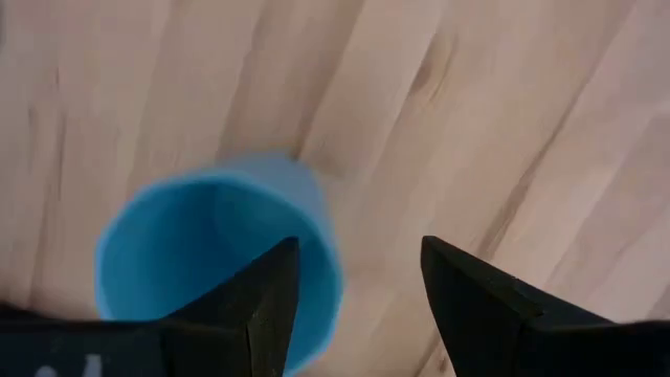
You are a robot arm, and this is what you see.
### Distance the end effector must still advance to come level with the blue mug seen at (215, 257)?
7.8 cm

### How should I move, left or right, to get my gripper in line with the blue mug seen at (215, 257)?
left

